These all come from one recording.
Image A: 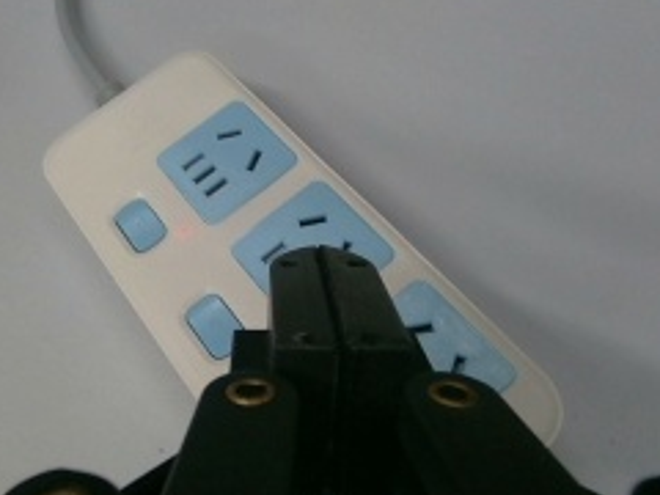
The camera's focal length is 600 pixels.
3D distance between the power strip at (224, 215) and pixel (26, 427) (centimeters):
9
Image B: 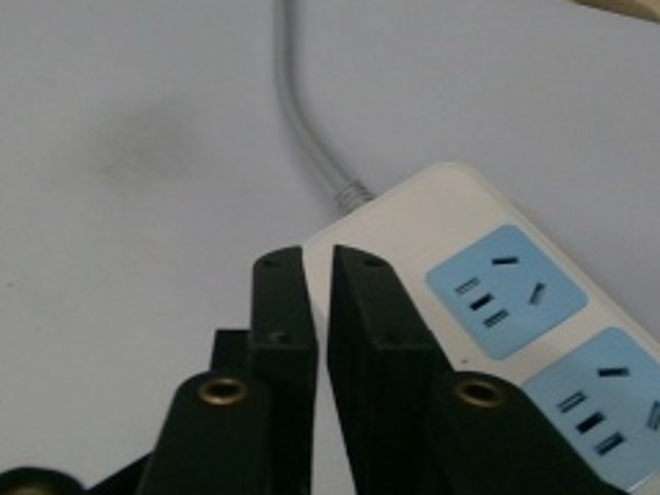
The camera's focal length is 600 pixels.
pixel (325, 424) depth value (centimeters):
20
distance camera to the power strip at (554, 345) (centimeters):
17
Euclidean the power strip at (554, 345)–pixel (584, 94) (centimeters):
13
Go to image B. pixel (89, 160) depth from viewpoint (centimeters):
27
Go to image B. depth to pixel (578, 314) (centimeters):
18
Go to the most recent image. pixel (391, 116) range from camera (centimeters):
26
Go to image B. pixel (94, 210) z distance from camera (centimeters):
25
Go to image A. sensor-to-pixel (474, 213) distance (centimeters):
20
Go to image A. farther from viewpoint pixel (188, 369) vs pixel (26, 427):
pixel (26, 427)
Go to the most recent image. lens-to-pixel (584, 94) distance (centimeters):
25
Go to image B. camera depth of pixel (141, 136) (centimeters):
27
